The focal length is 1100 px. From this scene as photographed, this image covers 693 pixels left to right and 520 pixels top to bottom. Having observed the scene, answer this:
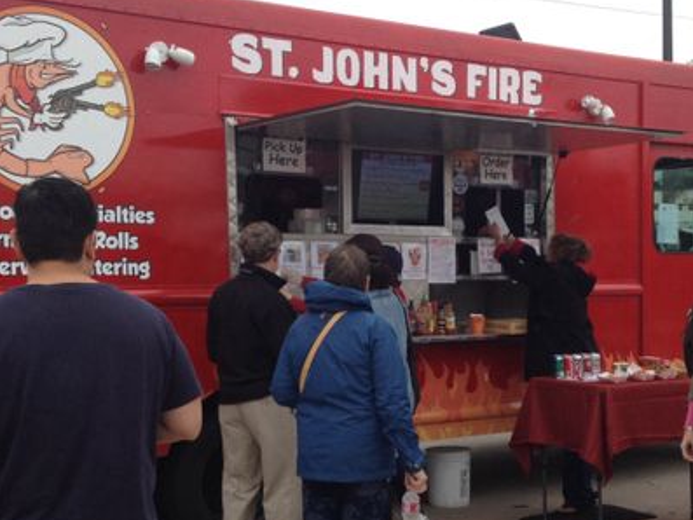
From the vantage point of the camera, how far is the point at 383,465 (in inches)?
170

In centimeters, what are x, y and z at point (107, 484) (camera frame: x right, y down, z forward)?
(-52, 49, 241)

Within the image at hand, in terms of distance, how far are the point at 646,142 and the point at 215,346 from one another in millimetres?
4039

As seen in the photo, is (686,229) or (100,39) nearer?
(100,39)

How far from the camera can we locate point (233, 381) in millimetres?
5530

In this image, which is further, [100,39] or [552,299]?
[552,299]

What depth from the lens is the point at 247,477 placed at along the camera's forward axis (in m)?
5.65

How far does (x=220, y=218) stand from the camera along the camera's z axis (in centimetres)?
620

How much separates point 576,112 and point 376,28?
1707 millimetres

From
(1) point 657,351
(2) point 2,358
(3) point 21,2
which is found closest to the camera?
(2) point 2,358

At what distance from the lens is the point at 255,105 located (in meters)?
6.37

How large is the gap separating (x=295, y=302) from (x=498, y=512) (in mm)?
2015

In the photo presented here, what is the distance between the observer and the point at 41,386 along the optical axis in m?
2.34

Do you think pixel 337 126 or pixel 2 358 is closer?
pixel 2 358

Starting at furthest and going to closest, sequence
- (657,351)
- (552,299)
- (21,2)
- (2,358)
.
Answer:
1. (657,351)
2. (552,299)
3. (21,2)
4. (2,358)

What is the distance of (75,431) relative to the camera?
2373 millimetres

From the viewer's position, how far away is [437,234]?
7410mm

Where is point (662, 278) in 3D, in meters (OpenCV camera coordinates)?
(2.37, 0.14, 8.17)

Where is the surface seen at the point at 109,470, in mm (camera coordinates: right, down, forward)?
(-521, 462, 2410)

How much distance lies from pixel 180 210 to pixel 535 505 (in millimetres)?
3185

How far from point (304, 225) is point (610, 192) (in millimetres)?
2415

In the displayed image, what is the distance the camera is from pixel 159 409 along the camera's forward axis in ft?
8.42

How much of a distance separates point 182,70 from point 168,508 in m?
2.41
